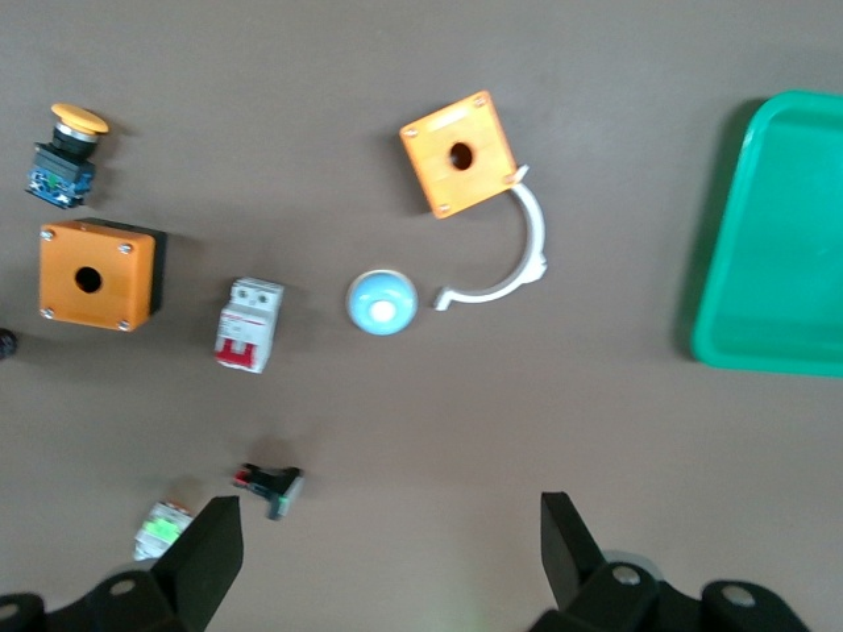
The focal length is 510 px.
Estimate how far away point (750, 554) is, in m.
0.629
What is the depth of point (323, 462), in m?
0.541
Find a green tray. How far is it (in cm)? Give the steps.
Pixel: (771, 308)
Endpoints: (767, 102), (767, 370)
Size in pixels = 370 - 102 = 268 px
Actual size ≈ 26.4 cm
Depth = focal length * actual size / size in pixels = 510 * 26.4 / 268 = 50.2 cm
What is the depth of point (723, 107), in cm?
46.9
